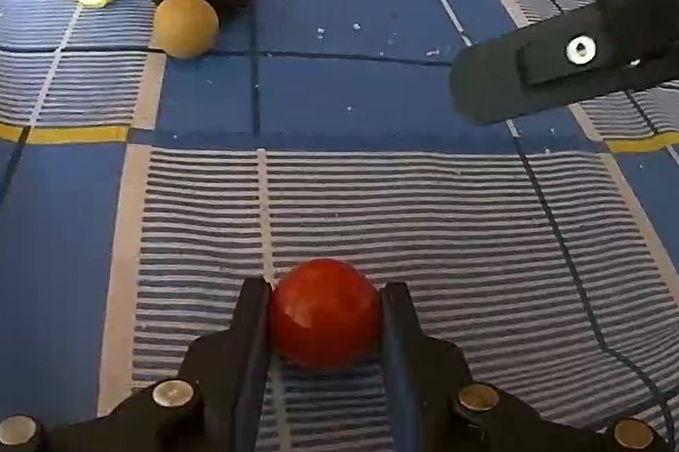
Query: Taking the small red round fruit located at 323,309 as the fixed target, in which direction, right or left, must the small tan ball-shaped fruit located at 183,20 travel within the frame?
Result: right
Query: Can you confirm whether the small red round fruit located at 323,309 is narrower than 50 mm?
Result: yes
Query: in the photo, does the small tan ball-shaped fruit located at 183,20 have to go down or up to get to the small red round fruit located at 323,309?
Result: down
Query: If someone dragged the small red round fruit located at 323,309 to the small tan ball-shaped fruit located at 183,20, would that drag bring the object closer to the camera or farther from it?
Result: farther
